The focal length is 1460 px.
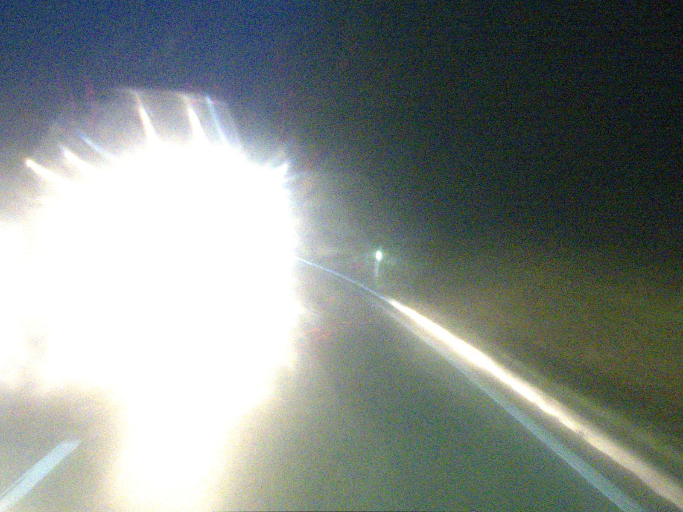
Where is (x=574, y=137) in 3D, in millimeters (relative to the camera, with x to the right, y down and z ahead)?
(5883, -2985, 37012)

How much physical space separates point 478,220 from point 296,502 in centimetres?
4278

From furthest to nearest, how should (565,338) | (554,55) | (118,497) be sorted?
1. (554,55)
2. (565,338)
3. (118,497)

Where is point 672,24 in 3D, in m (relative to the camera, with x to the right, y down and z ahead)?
(6.39, -4.44, 28.30)

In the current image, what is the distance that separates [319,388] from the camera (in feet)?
47.6

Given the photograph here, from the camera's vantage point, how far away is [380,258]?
45323 millimetres

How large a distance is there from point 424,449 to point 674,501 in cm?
247

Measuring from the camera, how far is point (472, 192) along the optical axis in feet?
166

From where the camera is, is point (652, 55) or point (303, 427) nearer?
point (303, 427)

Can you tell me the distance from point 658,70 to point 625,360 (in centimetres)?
1401

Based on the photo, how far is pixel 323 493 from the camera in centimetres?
854

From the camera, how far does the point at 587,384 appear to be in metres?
14.8

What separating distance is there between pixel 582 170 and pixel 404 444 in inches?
1048

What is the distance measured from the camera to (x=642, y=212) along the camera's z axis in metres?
29.7

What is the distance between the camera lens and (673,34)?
92.7 ft

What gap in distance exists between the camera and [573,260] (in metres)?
27.2

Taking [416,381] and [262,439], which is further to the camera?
[416,381]

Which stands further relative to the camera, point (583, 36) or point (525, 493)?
point (583, 36)

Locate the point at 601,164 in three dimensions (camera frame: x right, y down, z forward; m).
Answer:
(5.96, -2.07, 33.56)

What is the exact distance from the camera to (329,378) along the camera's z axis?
15224 millimetres

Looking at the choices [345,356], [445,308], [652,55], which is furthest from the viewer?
[652,55]

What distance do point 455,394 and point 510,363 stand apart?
93.5 inches

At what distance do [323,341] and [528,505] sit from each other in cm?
1129
